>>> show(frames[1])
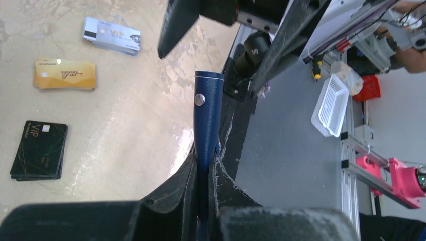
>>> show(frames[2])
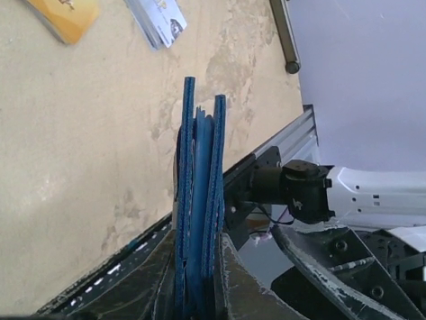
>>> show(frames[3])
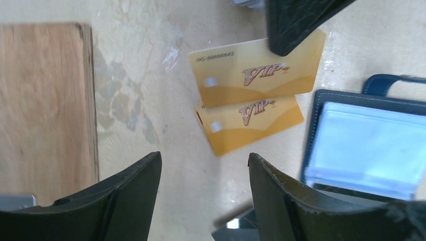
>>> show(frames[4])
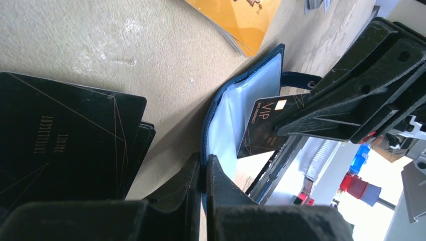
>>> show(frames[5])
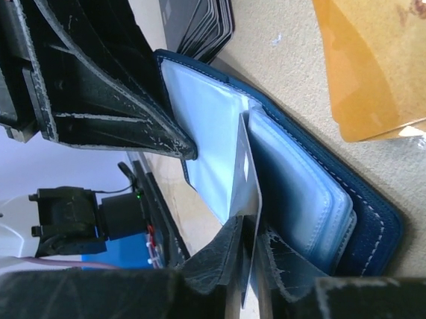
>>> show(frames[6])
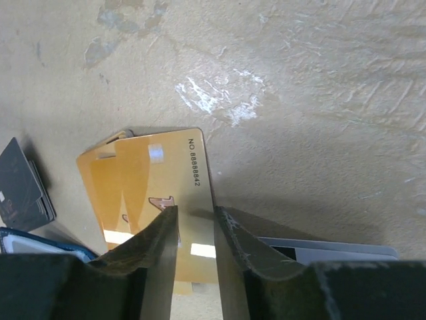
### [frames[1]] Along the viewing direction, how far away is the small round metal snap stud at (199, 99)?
About 0.116 m.

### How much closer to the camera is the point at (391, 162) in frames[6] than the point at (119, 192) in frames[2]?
0.338 m.

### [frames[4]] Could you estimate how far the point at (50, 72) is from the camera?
About 0.080 m.

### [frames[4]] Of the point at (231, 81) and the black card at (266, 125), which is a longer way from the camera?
The black card at (266, 125).

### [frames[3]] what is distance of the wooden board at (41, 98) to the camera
About 0.214 m.

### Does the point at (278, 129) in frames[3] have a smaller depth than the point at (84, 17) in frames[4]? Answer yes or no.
No.

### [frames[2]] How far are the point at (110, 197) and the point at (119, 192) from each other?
About 0.013 m.

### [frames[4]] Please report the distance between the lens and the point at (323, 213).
About 0.032 m.

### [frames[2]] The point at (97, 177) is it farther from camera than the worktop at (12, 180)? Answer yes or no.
Yes.

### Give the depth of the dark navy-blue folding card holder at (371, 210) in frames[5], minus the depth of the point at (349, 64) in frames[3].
-0.109 m.

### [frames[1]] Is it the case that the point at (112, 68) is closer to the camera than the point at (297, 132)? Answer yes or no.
Yes.

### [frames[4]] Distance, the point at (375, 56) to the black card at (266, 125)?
About 0.107 m.

